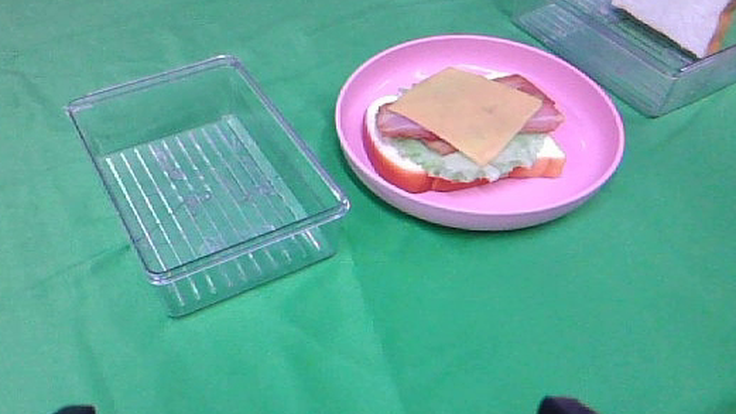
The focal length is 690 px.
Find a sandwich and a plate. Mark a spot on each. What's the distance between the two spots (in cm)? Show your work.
Sandwich: pixel (464, 129), depth ~ 49.8 cm
Plate: pixel (589, 136), depth ~ 53.3 cm
Difference in the image plane ~ 10.2 cm
Depth difference = 53.3 - 49.8 = 3.5 cm
Straight-line distance = sqrt(difference in the image plane**2 + depth difference**2) = sqrt(10.2**2 + 3.5**2) = 10.8 cm
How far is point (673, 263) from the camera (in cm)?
46.8
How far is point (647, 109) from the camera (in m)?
0.571
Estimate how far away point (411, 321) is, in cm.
43.7
